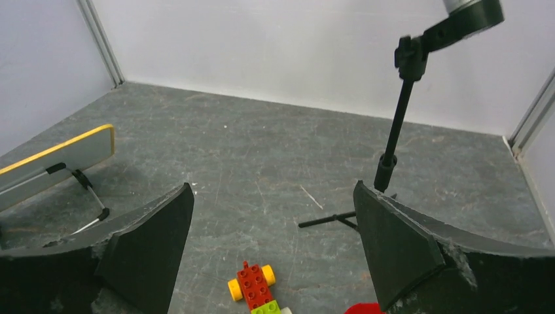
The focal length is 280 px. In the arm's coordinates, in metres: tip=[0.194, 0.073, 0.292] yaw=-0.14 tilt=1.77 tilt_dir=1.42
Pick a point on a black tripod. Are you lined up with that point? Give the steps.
Black tripod: at (411, 52)
Spot straight below the gripper: below the picture
Gap right in the picture ≈ 0.123 m
Gap up in the picture ≈ 0.150 m
Picture right, in the arm's axes = (cos(yaw), sin(yaw)) = (cos(-0.14), sin(-0.14)) = (0.990, -0.140)
Picture up, in the arm's axes = (-sin(yaw), cos(yaw)) = (0.140, 0.990)
Move = gap right * picture right + gap up * picture up = 0.123 * (0.990, -0.140) + 0.150 * (0.140, 0.990) = (0.143, 0.131) m
New position = tip + move = (0.194, 0.073) + (0.143, 0.131) = (0.337, 0.204) m
Length of the move = sqrt(0.143^2 + 0.131^2) = 0.194 m
Lined up (within 0.02 m)? 0.194 >= 0.02, so no
